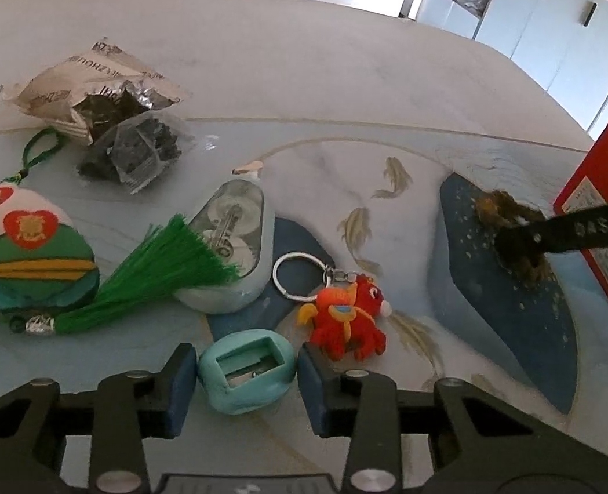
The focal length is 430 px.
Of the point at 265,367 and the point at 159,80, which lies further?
the point at 159,80

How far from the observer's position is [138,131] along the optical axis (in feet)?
0.687

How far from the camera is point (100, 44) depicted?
10.47 inches

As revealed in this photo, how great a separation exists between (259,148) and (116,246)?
4.69 inches

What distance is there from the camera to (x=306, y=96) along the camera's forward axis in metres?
0.340

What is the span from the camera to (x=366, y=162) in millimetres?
300

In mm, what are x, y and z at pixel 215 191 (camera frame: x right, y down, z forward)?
(-46, -29, 223)

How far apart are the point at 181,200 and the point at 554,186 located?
0.343m

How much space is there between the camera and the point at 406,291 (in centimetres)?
23.2

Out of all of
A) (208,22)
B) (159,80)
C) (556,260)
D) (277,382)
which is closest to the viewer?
(277,382)

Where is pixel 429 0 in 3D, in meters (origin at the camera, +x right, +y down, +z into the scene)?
(0.949, -1.736, 2.658)

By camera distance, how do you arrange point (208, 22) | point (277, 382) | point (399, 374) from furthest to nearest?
1. point (208, 22)
2. point (399, 374)
3. point (277, 382)

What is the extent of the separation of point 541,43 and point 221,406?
2.540 meters

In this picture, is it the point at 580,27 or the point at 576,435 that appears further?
the point at 580,27

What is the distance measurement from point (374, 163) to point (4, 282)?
0.799ft

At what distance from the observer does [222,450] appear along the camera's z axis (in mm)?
154

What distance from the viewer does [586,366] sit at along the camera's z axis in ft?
0.770

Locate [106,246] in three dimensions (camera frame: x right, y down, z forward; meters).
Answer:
(-0.097, 0.000, 0.200)

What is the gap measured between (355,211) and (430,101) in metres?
0.204

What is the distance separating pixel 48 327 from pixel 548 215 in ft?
1.197

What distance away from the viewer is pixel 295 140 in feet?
0.966

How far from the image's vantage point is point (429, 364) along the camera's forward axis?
206 millimetres

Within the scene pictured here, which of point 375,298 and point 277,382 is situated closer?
point 277,382
